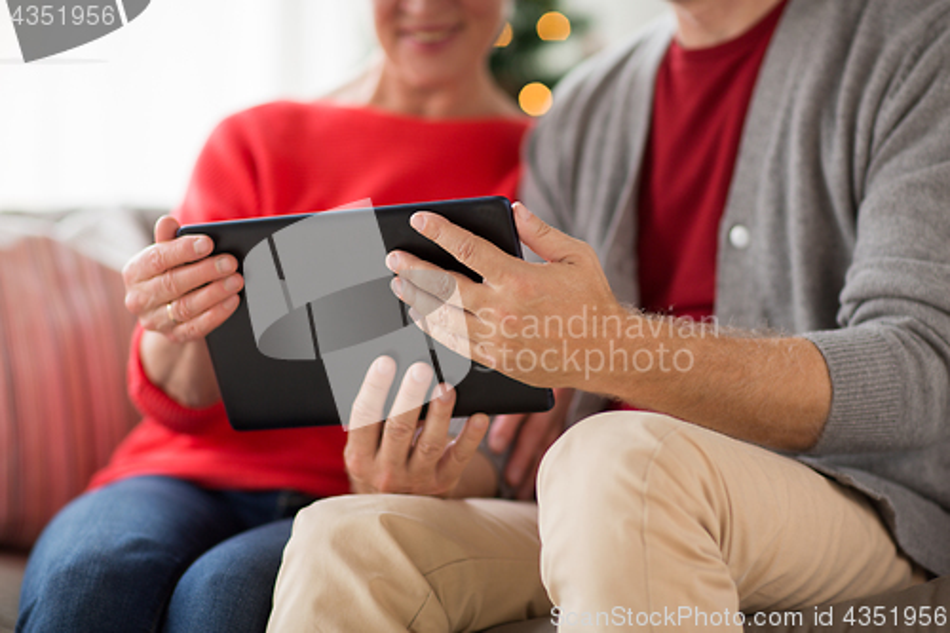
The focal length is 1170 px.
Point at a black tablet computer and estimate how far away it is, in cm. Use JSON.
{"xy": [342, 312], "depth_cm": 91.8}
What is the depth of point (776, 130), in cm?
108.2
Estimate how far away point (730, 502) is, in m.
0.804
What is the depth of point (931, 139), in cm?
96.3
